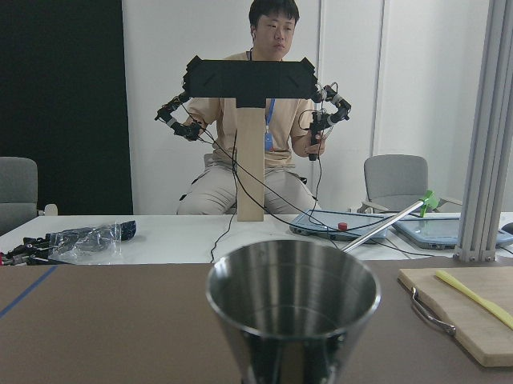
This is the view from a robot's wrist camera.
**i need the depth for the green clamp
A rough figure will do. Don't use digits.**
one thousand three hundred six millimetres

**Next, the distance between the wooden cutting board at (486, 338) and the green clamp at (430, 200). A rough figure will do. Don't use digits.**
nine hundred twenty-seven millimetres

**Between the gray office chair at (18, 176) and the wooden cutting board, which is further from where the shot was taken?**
the gray office chair

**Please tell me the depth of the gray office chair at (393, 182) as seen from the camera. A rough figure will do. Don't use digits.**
two thousand two hundred fifty-three millimetres

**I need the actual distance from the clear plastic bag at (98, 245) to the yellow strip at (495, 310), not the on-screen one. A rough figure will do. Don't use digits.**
eight hundred fifty-seven millimetres

